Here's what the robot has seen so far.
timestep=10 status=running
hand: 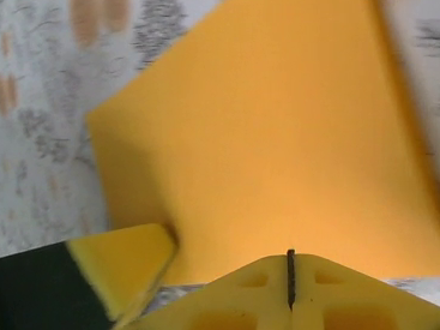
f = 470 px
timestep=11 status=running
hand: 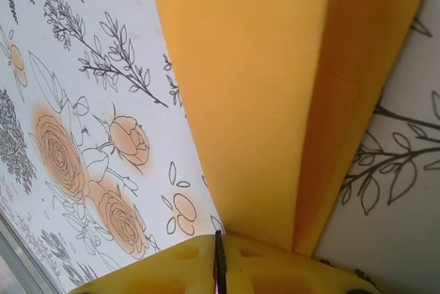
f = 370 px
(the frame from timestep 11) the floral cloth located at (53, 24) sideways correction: left by 54 mm
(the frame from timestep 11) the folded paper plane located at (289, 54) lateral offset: right by 11 mm
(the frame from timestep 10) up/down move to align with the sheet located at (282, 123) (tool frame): up by 4 mm
